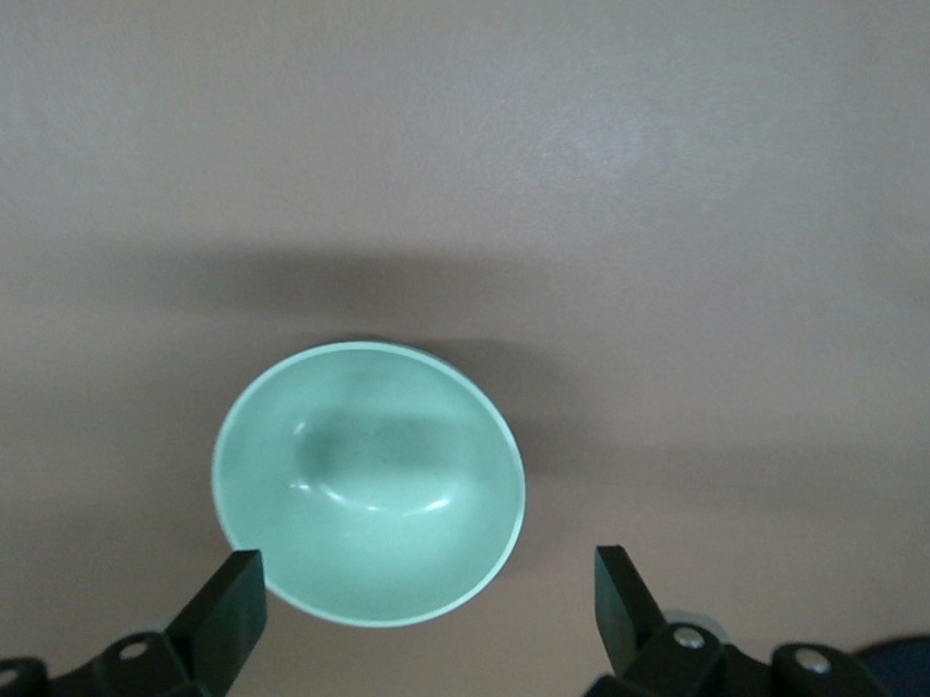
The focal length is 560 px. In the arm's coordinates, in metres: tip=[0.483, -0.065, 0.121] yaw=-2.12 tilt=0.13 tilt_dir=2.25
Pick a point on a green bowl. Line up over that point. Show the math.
Green bowl: pixel (372, 481)
Going straight down, the gripper lands at: (454, 417)
Gap right in the picture ~ -0.043 m
Gap up in the picture ~ -0.037 m
Picture right, in the arm's axes = (cos(yaw), sin(yaw)) = (cos(-2.12), sin(-2.12)) = (-0.522, -0.853)
Picture up, in the arm's axes = (-sin(yaw), cos(yaw)) = (0.853, -0.522)
Move = gap right * picture right + gap up * picture up = -0.043 * (-0.522, -0.853) + (-0.037) * (0.853, -0.522) = (-0.009, 0.056) m
Target = tip + move = (0.483, -0.065) + (-0.009, 0.056) = (0.474, -0.009) m
Distance to move = sqrt((-0.009)**2 + 0.056**2) = 0.057 m
Lined up to begin with (within 0.02 m)? 0.057 >= 0.02, so no
